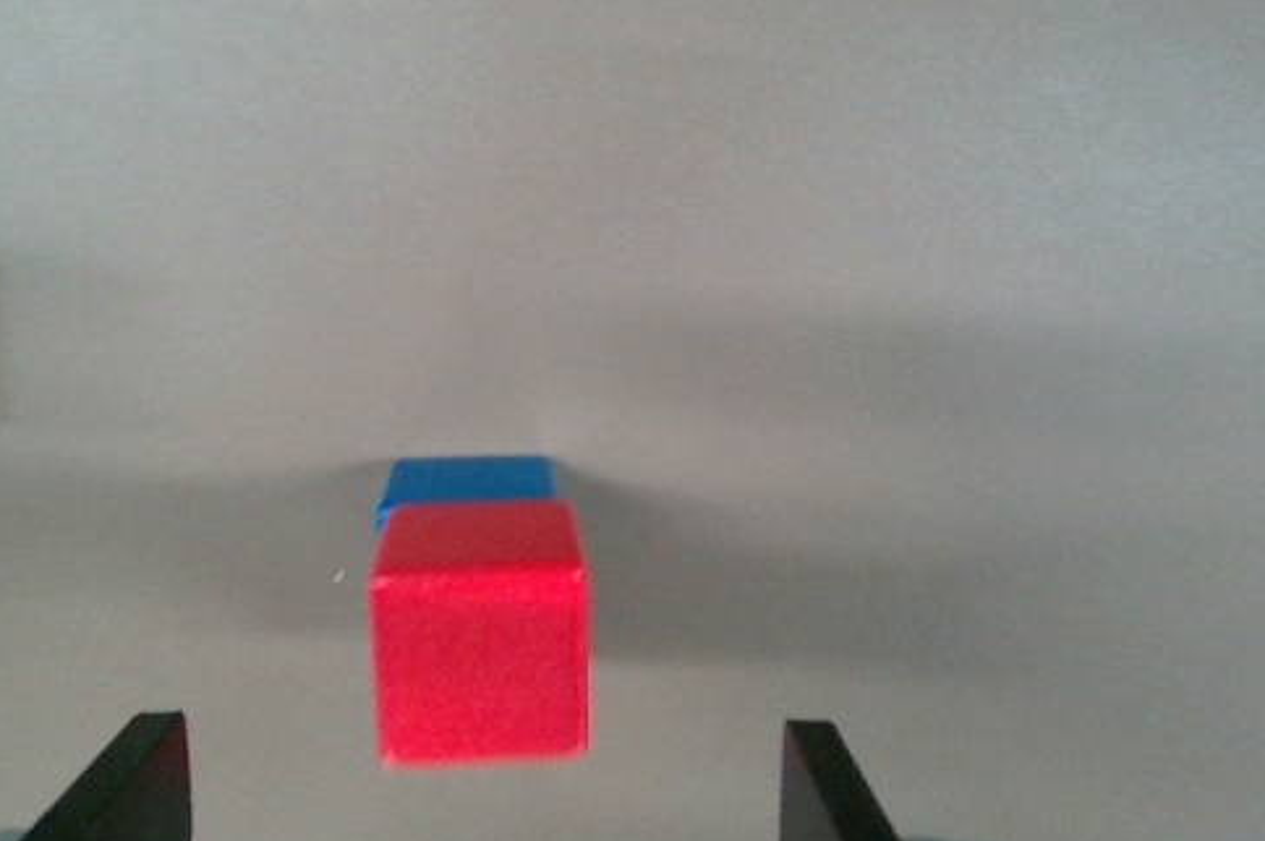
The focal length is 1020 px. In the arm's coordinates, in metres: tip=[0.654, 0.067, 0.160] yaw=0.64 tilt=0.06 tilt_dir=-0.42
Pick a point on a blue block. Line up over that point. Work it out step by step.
Blue block: pixel (466, 481)
Where the gripper would land: (504, 587)
Error right in the picture ≈ -0.012 m
Error up in the picture ≈ 0.007 m
Picture right, in the arm's axes = (cos(yaw), sin(yaw)) = (cos(0.64), sin(0.64)) = (0.802, 0.597)
Picture up, in the arm's axes = (-sin(yaw), cos(yaw)) = (-0.597, 0.802)
Move = error right × picture right + error up × picture up = -0.012 × (0.802, 0.597) + 0.007 × (-0.597, 0.802) = (-0.014, -0.002) m
New position = tip + move = (0.654, 0.067) + (-0.014, -0.002) = (0.640, 0.065) m
Distance to move = √((-0.014)² + (-0.002)²) = 0.014 m
Lined up before the move (within 0.02 m)? 0.014 < 0.02, so yes
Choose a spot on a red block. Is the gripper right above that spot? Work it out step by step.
Red block: pixel (482, 633)
Where the gripper would land: (504, 587)
Error right in the picture ≈ -0.006 m
Error up in the picture ≈ -0.011 m
Picture right, in the arm's axes = (cos(yaw), sin(yaw)) = (cos(0.64), sin(0.64)) = (0.802, 0.597)
Picture up, in the arm's axes = (-sin(yaw), cos(yaw)) = (-0.597, 0.802)
Move = error right × picture right + error up × picture up = -0.006 × (0.802, 0.597) + (-0.011) × (-0.597, 0.802) = (0.002, -0.012) m
New position = tip + move = (0.654, 0.067) + (0.002, -0.012) = (0.656, 0.055) m
Distance to move = √(0.002² + (-0.012)²) = 0.012 m
Lined up (within 0.02 m)? 0.012 < 0.02, so yes
